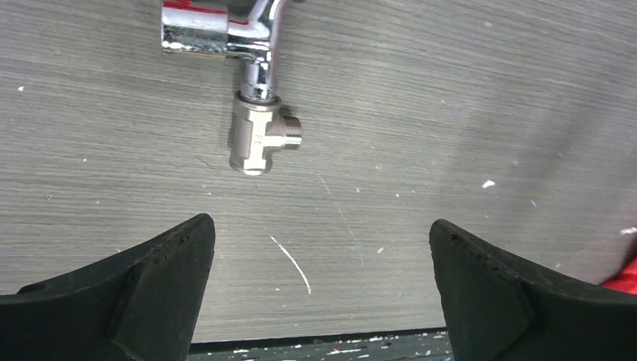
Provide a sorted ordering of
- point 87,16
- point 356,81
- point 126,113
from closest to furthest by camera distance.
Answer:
point 87,16 → point 126,113 → point 356,81

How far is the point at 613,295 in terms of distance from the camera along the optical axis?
2.70 inches

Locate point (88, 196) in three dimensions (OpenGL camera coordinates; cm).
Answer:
(-14.0, -1.0, -22.0)

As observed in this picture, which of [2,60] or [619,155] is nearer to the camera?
[2,60]

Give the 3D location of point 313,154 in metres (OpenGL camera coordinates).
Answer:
(-0.004, 0.017, -0.242)

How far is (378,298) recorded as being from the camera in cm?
34.6

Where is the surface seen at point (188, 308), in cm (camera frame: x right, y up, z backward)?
(-4.4, -4.3, -12.2)

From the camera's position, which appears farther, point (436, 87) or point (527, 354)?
point (436, 87)

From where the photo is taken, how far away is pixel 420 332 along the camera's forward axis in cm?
40.2

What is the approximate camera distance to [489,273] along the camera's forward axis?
0.09 meters

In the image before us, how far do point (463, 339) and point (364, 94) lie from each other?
15.6 centimetres

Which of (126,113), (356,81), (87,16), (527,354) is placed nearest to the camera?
(527,354)

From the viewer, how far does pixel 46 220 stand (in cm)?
22.3

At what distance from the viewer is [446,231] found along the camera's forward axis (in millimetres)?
128

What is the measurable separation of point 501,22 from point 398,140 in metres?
0.10

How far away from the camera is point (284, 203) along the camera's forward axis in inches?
10.18

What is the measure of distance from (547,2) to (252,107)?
0.640 ft

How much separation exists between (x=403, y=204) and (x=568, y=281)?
20.6 centimetres

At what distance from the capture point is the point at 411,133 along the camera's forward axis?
0.25 metres

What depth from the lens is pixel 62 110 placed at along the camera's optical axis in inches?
7.52

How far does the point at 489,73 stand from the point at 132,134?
22.8 cm

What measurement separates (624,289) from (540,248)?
0.548 ft
